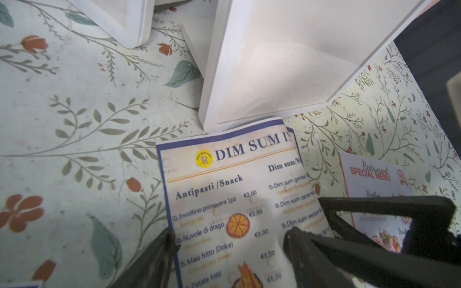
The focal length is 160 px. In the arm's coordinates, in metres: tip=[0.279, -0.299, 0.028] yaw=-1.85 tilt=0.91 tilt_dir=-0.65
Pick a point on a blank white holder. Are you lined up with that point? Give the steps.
Blank white holder: pixel (282, 54)
Going straight down, the gripper lands at: (222, 232)
Gap right in the picture ~ 0.014 m
Gap up in the picture ~ 0.093 m
Picture right, in the arm's axes = (cos(yaw), sin(yaw)) = (cos(-1.85), sin(-1.85)) = (-0.276, -0.961)
Picture up, in the arm's axes = (-sin(yaw), cos(yaw)) = (0.961, -0.276)
Move = gap right * picture right + gap up * picture up = 0.014 * (-0.276, -0.961) + 0.093 * (0.961, -0.276) = (0.086, -0.039) m
Target = tip + move = (0.279, -0.299) + (0.086, -0.039) = (0.365, -0.338) m
Distance to move = sqrt(0.086**2 + (-0.039)**2) = 0.094 m
Lined up (within 0.02 m)? 0.094 >= 0.02, so no
